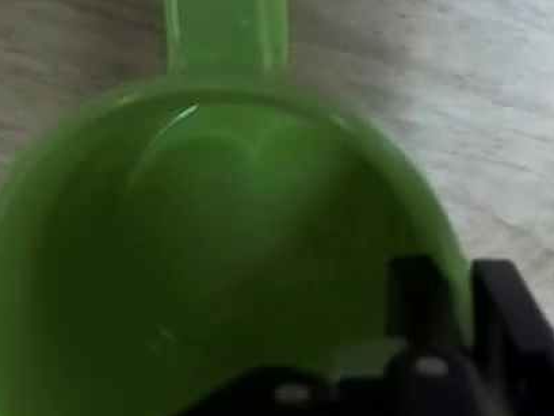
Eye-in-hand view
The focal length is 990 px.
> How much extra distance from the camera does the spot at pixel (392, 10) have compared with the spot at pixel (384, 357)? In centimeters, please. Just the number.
13.5
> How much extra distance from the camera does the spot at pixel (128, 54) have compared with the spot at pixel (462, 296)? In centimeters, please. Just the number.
11.4
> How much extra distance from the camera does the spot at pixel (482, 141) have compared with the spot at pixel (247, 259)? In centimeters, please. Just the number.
4.8
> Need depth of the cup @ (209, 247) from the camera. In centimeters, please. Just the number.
23.5
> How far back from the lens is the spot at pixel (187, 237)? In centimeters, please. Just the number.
23.5
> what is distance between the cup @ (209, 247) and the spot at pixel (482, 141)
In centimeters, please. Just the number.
9.3
